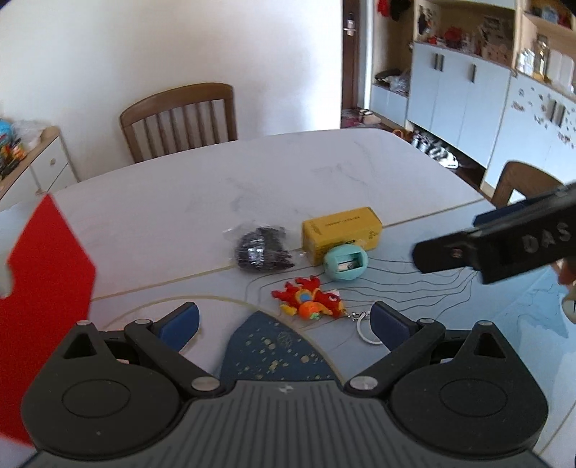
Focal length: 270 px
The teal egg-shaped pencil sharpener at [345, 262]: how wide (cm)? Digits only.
3.9
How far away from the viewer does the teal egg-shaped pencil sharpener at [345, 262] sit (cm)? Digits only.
22.3
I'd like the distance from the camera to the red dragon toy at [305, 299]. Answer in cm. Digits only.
20.3
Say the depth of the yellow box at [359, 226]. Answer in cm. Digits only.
23.6
